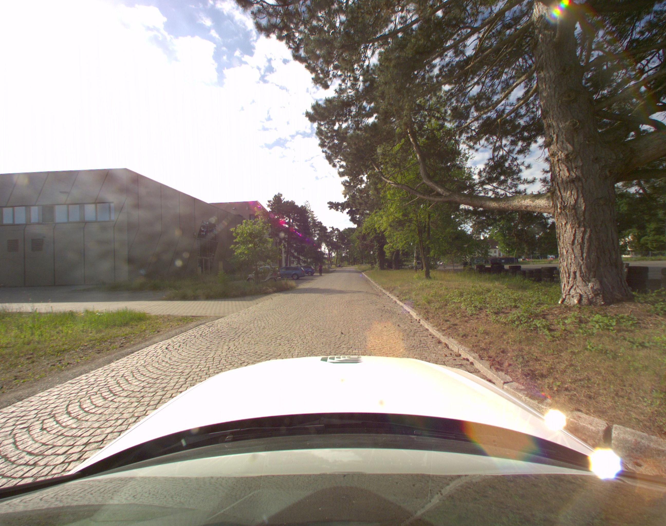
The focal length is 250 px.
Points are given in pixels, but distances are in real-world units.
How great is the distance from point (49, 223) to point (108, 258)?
624cm

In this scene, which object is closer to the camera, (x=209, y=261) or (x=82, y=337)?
(x=82, y=337)

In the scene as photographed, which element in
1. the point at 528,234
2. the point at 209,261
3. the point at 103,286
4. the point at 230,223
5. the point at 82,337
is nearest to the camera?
the point at 82,337

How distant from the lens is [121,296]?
13.7 m

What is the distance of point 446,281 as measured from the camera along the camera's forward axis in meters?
14.4

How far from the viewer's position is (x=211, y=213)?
34.7 metres

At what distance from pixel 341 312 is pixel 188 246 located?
2806 cm

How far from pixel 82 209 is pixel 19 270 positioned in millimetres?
7924

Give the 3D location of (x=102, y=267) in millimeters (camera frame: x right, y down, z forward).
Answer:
(-20320, 491, 21528)

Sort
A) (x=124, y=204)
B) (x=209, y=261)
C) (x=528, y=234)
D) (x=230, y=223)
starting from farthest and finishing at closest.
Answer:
(x=230, y=223) → (x=209, y=261) → (x=124, y=204) → (x=528, y=234)

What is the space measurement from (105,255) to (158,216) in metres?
5.62

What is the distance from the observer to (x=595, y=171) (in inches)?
192

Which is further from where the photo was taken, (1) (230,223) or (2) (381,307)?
(1) (230,223)

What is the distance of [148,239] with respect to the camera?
77.8 ft

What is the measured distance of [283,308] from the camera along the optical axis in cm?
890

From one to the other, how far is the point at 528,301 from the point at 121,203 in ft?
93.9

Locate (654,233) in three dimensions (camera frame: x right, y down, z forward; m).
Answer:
(95.53, -8.31, 75.20)

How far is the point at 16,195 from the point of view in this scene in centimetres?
2205

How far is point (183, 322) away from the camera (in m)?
7.02

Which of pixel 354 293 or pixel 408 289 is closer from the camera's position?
pixel 408 289

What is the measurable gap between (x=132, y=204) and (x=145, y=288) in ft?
32.9

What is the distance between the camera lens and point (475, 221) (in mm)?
14735

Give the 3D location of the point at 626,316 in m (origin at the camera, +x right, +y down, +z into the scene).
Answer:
(4.79, 0.90, 4.14)
